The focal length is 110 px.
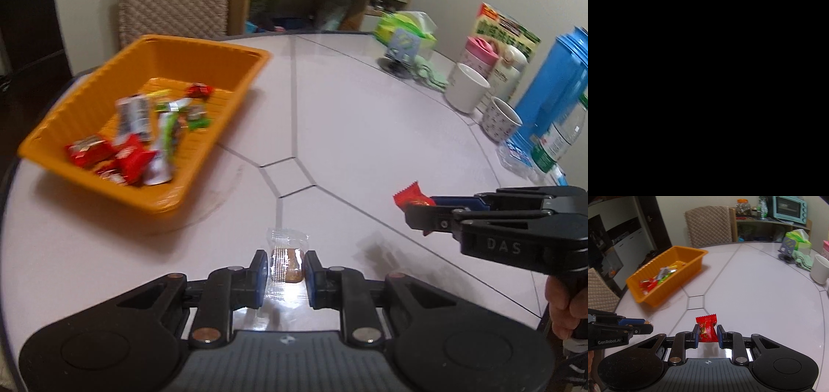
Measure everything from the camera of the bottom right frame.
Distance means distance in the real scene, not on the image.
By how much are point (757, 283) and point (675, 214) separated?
1.263 metres

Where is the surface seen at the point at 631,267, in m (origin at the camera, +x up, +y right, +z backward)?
(0.721, -1.654, -1.961)

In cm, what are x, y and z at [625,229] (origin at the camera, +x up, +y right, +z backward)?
(163.4, -191.3, -169.1)

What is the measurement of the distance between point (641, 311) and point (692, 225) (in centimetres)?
96.6

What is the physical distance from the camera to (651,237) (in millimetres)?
2487

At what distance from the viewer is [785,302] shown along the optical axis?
252 millimetres

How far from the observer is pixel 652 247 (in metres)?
2.642

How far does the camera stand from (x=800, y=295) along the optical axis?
25.3 centimetres

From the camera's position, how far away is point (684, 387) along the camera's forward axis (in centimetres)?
3.7

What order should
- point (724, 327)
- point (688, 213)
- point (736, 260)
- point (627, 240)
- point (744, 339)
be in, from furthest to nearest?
1. point (627, 240)
2. point (688, 213)
3. point (736, 260)
4. point (724, 327)
5. point (744, 339)

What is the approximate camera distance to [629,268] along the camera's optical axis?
6.221ft

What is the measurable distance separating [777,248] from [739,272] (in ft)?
0.992

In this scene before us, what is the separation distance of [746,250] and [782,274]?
21.0 centimetres

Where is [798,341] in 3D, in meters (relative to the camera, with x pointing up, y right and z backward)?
(-0.093, 0.202, -0.179)

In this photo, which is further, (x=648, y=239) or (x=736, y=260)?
(x=648, y=239)

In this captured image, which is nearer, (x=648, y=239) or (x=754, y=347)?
(x=754, y=347)

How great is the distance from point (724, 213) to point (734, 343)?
1.128 m

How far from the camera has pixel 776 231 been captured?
36.78 inches

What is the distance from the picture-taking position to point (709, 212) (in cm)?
82.6

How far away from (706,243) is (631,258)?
1902 mm

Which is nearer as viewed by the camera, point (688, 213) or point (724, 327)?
point (724, 327)

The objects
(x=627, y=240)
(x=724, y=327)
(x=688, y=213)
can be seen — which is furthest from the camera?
(x=627, y=240)

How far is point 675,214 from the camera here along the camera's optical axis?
97.9cm
